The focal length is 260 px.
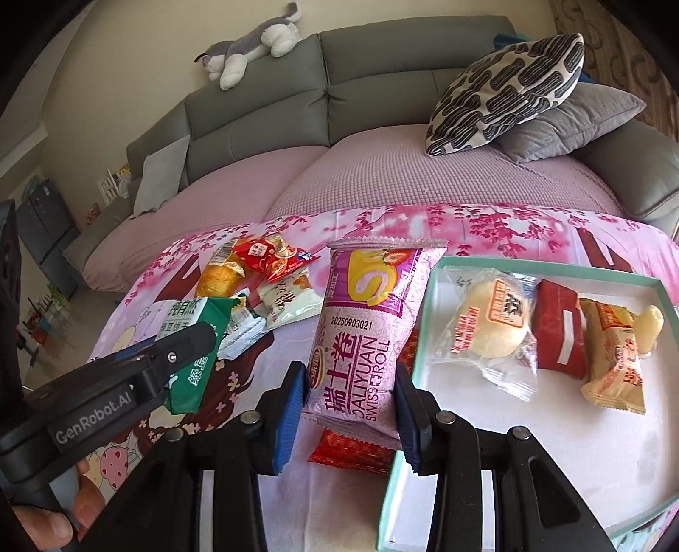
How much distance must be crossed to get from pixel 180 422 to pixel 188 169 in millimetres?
1270

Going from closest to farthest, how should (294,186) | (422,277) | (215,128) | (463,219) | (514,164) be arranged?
(422,277)
(463,219)
(514,164)
(294,186)
(215,128)

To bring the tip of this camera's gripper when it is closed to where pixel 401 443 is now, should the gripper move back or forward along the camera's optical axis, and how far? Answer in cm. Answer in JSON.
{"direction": "back", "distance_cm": 4.4}

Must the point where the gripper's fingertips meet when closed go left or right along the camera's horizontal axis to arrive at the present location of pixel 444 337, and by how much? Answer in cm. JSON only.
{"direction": "right", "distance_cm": 6.2}

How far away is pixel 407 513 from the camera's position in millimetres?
120

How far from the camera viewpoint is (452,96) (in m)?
0.377

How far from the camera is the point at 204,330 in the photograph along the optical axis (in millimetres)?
135

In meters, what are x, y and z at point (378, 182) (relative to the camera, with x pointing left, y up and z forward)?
(-0.059, 0.200, 0.413)

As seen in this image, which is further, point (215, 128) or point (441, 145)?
point (215, 128)

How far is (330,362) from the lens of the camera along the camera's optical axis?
104 mm

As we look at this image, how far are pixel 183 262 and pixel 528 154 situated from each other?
0.658m

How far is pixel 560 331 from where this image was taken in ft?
0.468

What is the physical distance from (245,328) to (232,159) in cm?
98.6

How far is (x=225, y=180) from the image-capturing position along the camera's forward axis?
75.8cm

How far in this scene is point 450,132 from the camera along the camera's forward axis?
15.25 inches

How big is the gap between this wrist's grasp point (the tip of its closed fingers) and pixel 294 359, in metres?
0.107

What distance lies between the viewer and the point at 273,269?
0.890 ft

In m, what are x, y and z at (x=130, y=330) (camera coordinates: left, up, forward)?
(0.336, -0.048, 0.306)

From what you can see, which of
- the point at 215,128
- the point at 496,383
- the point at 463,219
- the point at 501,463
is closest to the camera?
the point at 501,463

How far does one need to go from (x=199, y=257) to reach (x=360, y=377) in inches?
15.99

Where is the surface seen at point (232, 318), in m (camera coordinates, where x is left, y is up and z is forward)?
(0.113, -0.019, 0.246)

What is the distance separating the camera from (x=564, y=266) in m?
0.178

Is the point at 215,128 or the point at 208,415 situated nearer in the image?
the point at 208,415

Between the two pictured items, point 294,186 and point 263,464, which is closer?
point 263,464

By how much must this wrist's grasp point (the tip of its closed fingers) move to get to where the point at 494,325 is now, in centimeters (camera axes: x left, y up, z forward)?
(-9.2, 2.0, 1.4)

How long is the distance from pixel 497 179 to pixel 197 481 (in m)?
0.479

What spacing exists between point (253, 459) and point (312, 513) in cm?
12.1
